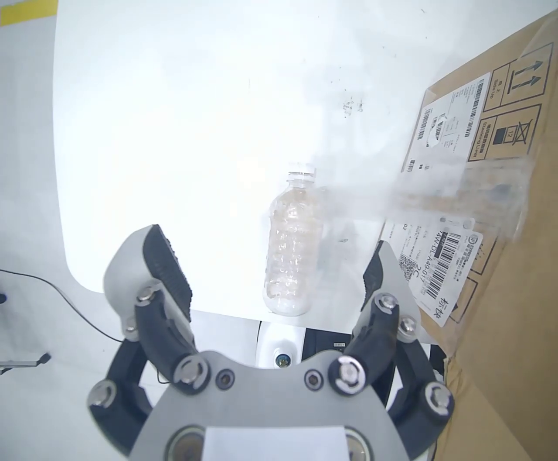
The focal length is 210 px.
depth from camera for the white table at 173,108 Answer: about 0.257 m
Is the point at 189,88 farther from the camera than the point at 103,328, or is it the other way around? Answer: the point at 103,328
Please verify whether the lens is less than 0.02 m from the point at 294,387. Answer: no
What's the straight distance from the point at 153,246 over to the white table at 173,108? Answer: about 0.241 m
Let me know the depth of the point at 358,288. Answer: about 0.301 m
I'd like to know the distance between the point at 136,200 and the point at 103,328. Answer: about 1.253 m
What depth does the camera see the point at 136,200 at? Answer: about 0.292 m
